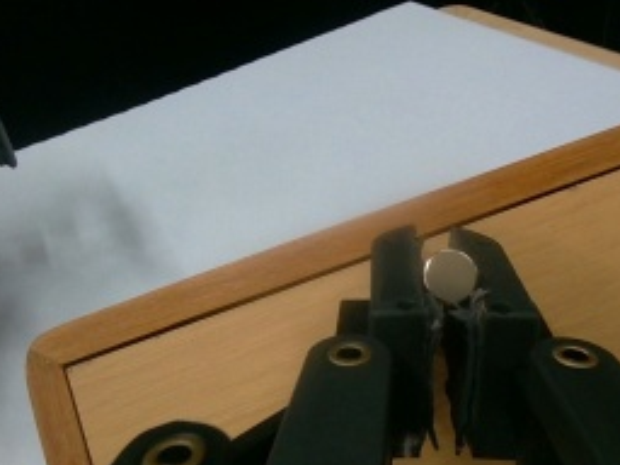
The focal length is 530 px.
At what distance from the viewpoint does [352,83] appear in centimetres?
45.4

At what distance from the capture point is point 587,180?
11.4cm

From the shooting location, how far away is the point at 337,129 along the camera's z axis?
1.313ft

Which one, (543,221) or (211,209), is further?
(211,209)

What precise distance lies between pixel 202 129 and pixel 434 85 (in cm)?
19.2

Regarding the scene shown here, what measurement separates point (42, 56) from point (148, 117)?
41.2cm

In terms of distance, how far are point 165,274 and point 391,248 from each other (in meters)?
0.242

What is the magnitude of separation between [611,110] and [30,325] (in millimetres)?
388

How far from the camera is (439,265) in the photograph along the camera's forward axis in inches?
3.31

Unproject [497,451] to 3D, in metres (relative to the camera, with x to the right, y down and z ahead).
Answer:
(0.028, 0.033, 0.075)

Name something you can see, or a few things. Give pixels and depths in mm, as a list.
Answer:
- small round silver knob (451, 274): 83 mm

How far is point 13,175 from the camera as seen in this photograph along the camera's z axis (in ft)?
1.496

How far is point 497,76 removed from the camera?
41.2cm

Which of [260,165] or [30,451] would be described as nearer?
[30,451]

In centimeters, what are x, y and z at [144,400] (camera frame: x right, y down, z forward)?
(-3.4, 3.5, 11.3)

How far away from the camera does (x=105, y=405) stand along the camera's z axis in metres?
0.114

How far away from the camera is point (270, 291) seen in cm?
11.6

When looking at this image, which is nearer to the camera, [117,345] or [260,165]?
[117,345]
